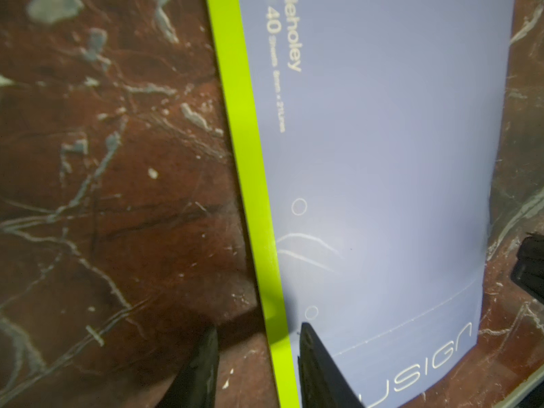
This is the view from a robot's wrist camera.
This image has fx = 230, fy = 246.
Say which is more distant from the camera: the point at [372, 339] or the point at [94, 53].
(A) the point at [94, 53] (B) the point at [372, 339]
(B)
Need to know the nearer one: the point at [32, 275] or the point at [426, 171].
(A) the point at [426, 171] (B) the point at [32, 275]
(B)
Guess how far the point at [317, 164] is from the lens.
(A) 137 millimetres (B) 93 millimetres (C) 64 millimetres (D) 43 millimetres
(B)
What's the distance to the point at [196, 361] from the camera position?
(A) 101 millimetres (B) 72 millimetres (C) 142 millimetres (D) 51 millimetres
(B)
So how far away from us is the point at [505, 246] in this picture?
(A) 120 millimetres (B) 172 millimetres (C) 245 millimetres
(B)
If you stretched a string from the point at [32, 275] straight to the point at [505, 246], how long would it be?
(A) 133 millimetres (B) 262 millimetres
(B)
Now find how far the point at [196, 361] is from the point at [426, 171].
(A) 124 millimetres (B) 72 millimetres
(A)
